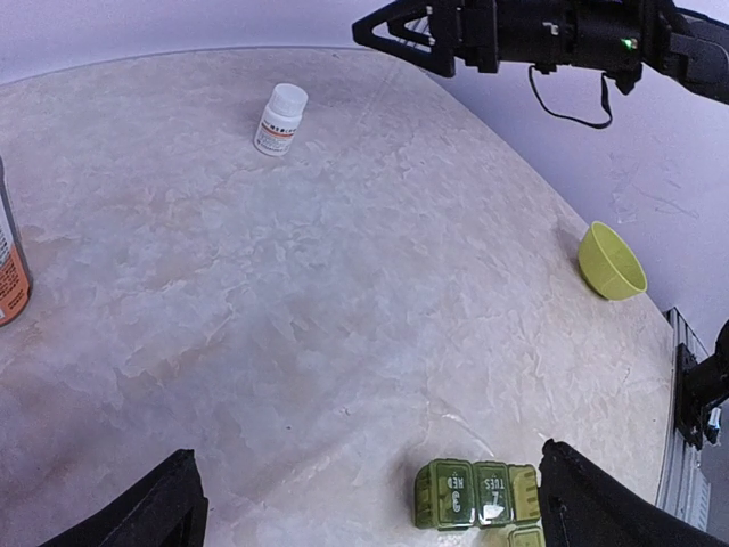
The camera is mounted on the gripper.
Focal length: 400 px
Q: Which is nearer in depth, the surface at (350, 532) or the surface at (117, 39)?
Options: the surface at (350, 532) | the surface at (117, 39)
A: the surface at (350, 532)
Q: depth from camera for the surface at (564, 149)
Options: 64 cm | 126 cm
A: 64 cm
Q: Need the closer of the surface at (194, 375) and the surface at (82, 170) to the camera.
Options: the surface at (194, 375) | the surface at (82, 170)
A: the surface at (194, 375)
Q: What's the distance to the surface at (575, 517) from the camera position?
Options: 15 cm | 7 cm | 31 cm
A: 7 cm
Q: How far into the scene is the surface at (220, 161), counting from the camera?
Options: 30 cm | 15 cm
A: 30 cm
